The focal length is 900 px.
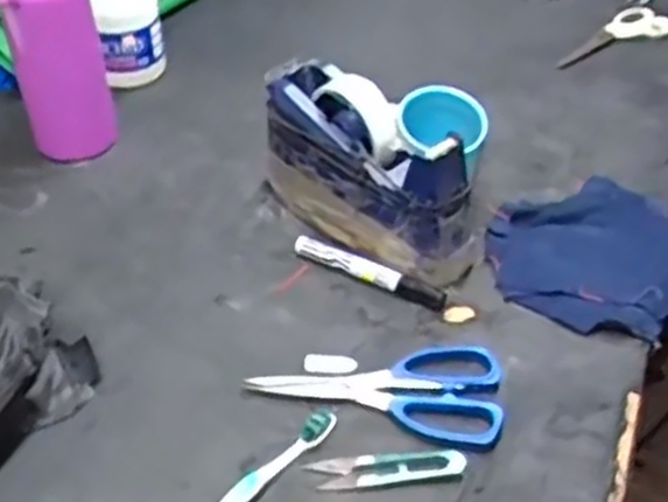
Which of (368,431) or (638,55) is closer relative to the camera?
(368,431)

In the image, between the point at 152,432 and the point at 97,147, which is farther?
the point at 97,147

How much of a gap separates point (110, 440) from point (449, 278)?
0.933 ft

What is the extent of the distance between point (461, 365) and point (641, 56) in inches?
20.65

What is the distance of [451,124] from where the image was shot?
798 millimetres

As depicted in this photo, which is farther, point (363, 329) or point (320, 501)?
point (363, 329)

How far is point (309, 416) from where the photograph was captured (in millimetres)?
620

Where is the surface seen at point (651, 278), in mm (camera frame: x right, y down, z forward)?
(250, 22, 706)

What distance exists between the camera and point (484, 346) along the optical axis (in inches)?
26.23

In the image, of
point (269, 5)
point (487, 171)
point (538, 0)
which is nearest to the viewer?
point (487, 171)

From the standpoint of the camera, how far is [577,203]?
771 millimetres

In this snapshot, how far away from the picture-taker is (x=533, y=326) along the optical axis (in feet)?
2.254

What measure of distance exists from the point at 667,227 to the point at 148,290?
43.1 cm

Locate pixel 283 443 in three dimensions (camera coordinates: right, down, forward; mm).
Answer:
(-34, 130, 609)

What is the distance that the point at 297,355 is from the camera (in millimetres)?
675

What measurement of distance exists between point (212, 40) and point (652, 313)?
0.724 metres

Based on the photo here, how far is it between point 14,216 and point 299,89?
0.273 m

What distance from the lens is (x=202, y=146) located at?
33.73 inches

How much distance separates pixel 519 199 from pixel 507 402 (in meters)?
0.242

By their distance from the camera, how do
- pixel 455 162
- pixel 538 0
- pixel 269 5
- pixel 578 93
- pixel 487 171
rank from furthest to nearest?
pixel 269 5 → pixel 538 0 → pixel 578 93 → pixel 487 171 → pixel 455 162

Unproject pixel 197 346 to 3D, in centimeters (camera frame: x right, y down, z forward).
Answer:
(-10.3, 7.2, 68.1)

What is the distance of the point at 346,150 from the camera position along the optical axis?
0.720 metres

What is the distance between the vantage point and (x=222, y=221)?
2.532ft
